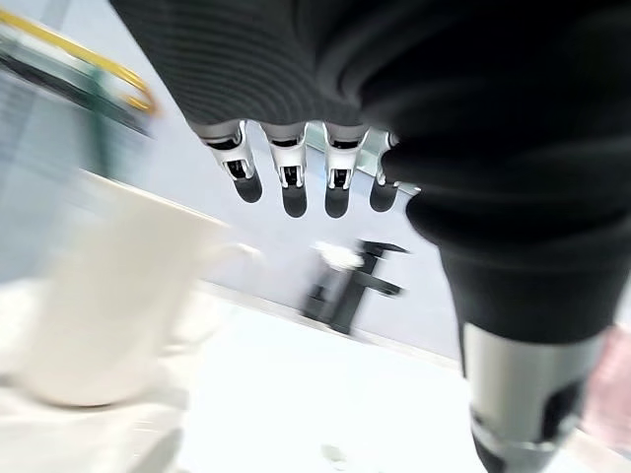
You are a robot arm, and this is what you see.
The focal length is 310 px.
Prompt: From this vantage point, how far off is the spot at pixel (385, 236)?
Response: 638 millimetres

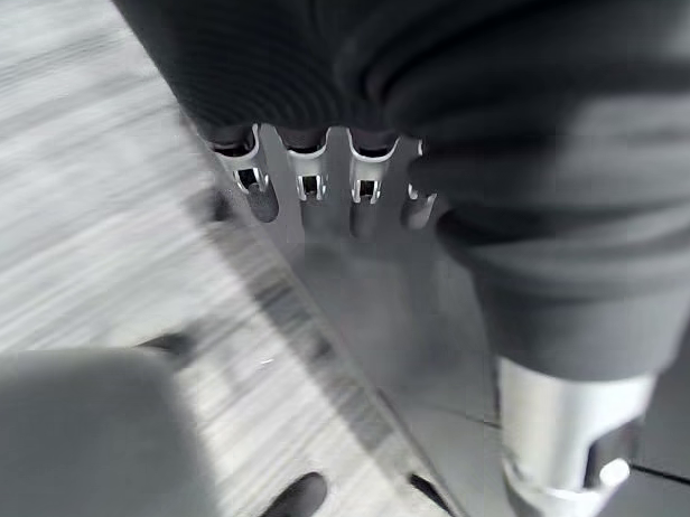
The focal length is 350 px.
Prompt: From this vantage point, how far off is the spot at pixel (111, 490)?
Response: 182 millimetres

